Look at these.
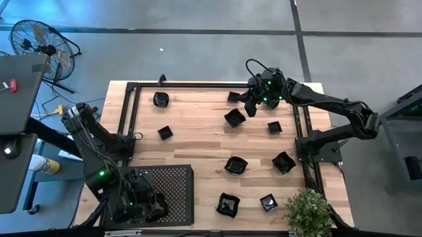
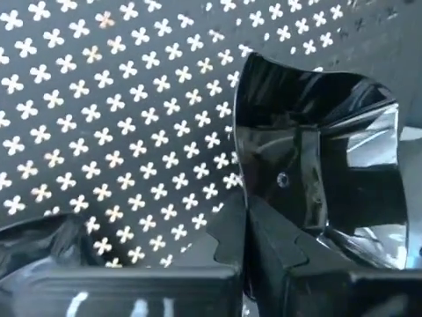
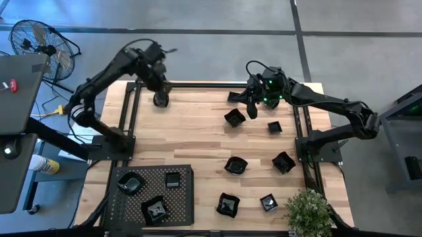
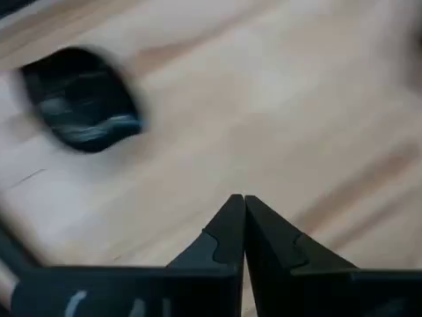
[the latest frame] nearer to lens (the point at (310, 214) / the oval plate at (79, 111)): the oval plate at (79, 111)
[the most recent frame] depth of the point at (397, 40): 31.7 centimeters
